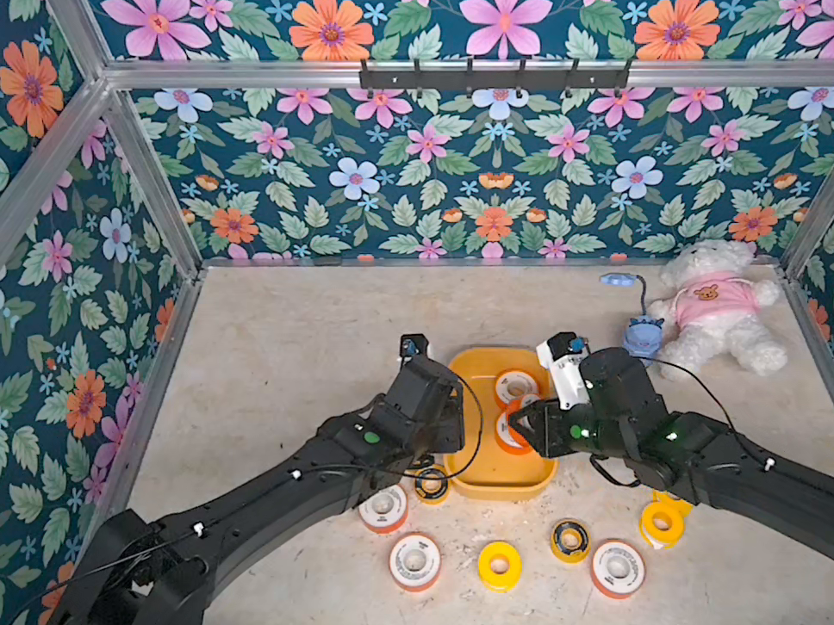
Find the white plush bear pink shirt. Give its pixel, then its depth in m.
(712, 303), 1.052 m
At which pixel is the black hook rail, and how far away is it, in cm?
(415, 77), 93.7 cm
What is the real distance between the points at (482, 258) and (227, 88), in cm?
54.6
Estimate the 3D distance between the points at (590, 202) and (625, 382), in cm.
59.4
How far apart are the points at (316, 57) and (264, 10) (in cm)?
9.1
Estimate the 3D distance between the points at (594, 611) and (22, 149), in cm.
95.7
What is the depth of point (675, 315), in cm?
109.0
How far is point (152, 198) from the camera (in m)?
1.113
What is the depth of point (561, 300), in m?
1.176
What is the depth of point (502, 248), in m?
1.240
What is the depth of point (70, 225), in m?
0.917
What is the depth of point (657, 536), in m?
0.876
